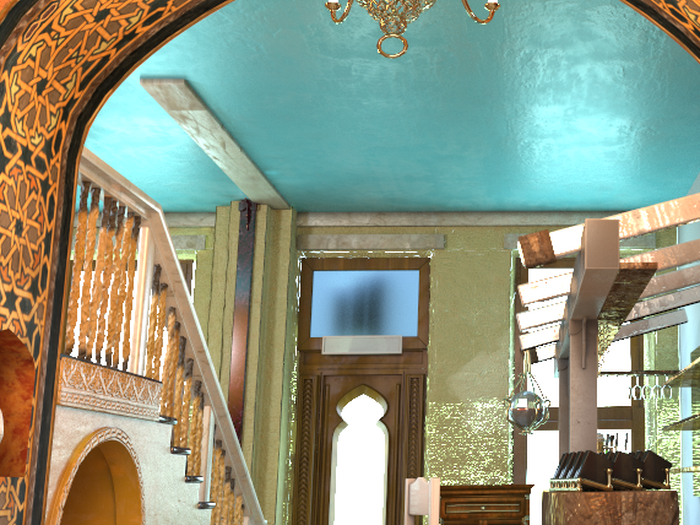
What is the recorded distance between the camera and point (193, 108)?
9.22 meters

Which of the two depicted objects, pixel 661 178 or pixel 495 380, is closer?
pixel 661 178

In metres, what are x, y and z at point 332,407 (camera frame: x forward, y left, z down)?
(12.41, 0.13, 1.69)

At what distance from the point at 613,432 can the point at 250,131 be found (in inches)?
209

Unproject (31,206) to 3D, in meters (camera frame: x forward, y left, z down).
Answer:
(5.43, 1.47, -0.26)

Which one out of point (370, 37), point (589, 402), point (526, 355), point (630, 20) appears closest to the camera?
point (589, 402)

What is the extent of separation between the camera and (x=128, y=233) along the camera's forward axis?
22.8 feet

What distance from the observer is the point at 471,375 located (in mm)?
11979

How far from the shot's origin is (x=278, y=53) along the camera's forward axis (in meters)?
8.06

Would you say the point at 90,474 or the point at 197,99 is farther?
the point at 197,99

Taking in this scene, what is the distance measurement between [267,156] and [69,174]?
4.81 meters

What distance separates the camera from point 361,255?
12561 mm

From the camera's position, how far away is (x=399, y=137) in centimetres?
981

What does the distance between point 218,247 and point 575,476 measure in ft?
24.8

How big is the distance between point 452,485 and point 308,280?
2.96 meters

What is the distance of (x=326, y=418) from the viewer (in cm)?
1238

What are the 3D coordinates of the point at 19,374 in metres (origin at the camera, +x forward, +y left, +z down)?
(5.49, 1.53, 0.54)

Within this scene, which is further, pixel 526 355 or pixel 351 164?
pixel 351 164

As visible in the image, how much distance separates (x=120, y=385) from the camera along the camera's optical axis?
651cm

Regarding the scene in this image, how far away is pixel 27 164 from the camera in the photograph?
5391mm

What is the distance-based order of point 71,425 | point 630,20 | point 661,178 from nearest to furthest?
point 71,425 → point 630,20 → point 661,178

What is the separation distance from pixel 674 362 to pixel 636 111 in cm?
399

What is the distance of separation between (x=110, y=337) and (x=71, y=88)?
165cm
